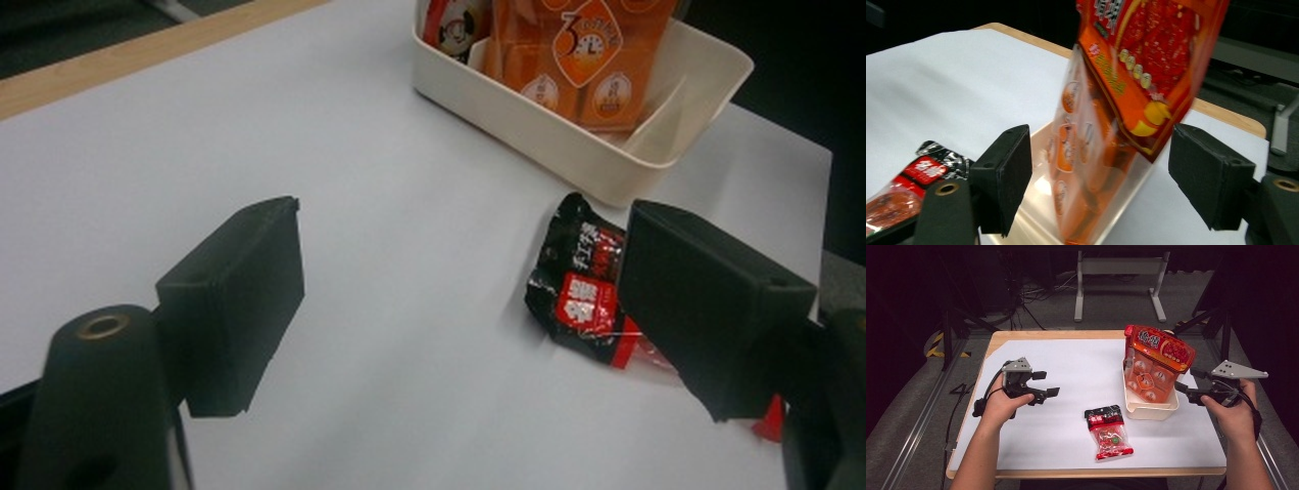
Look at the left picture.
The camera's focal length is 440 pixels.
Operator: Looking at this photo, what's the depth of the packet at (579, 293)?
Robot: The camera is 26.8 cm from the packet at (579, 293).
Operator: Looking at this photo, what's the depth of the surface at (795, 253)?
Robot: I'd say 34.1 cm.
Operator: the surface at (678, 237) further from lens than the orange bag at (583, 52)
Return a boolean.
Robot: False
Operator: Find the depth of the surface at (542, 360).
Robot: Close to 24.6 cm.
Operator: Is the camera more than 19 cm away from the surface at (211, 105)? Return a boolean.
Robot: True
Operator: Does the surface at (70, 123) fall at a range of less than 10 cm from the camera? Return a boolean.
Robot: False
